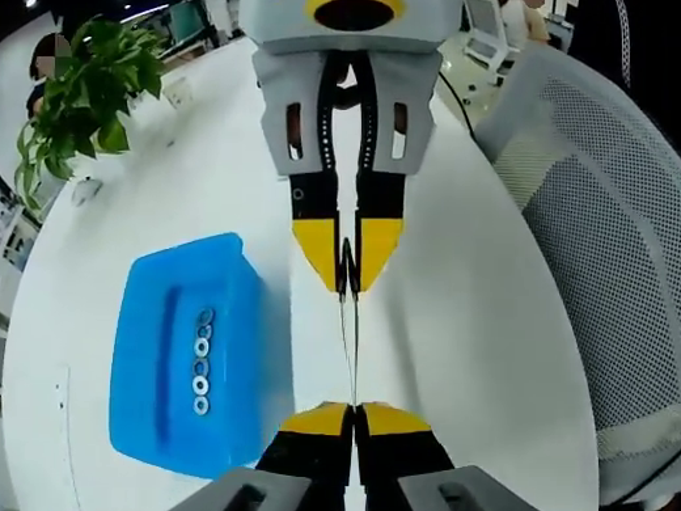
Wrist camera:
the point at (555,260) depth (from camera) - 23.1 centimeters
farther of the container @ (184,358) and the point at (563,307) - The container @ (184,358)
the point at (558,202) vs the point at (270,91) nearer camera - The point at (270,91)
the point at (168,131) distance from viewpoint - 48.3 centimeters
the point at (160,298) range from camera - 22.5 centimeters
